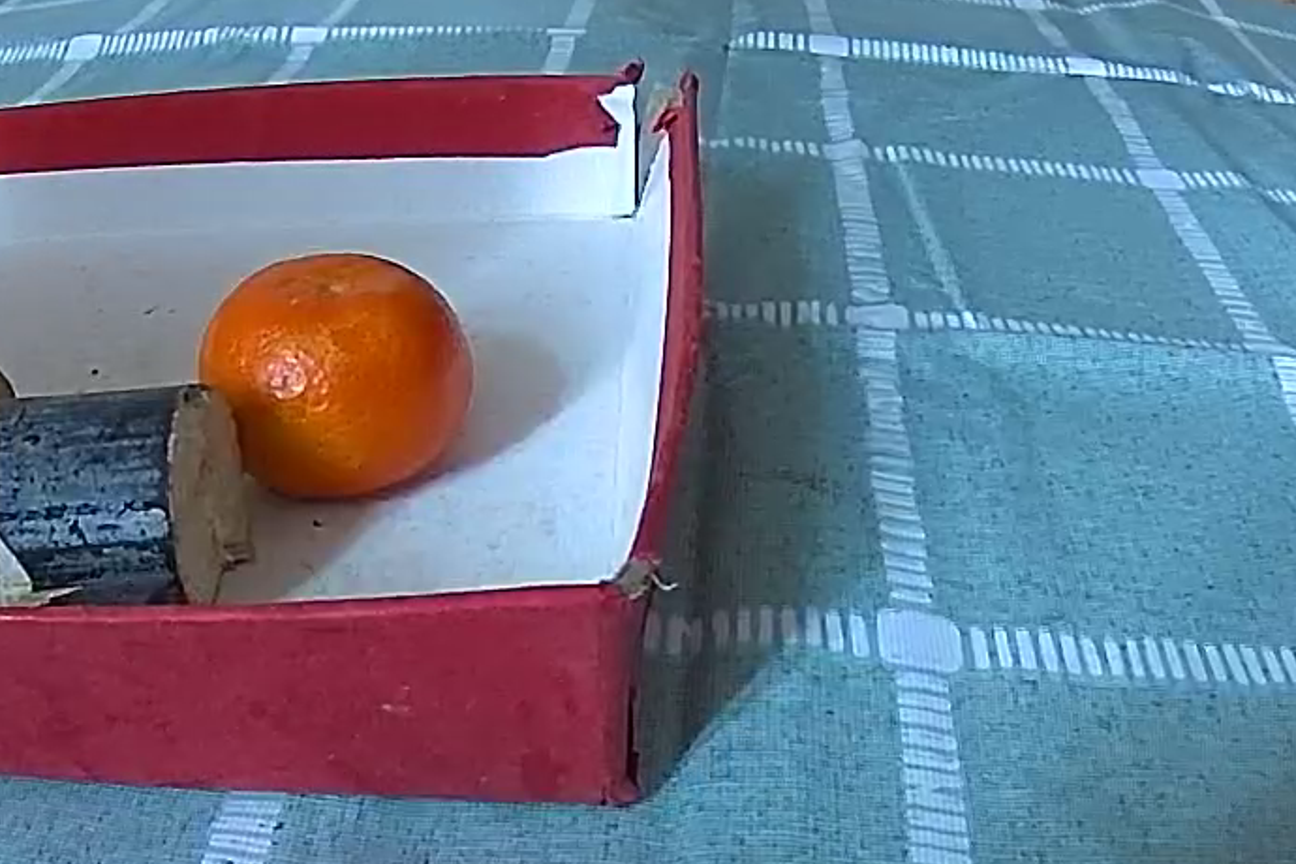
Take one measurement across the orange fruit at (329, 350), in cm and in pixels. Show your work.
Real size ~ 4.2 cm
Edge pixels: (283, 262), (399, 483)
Size in pixels = sqrt((399 - 283)**2 + (483 - 262)**2) = 250 px
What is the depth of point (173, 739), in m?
0.170
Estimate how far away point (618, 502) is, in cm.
22.7
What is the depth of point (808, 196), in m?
0.338
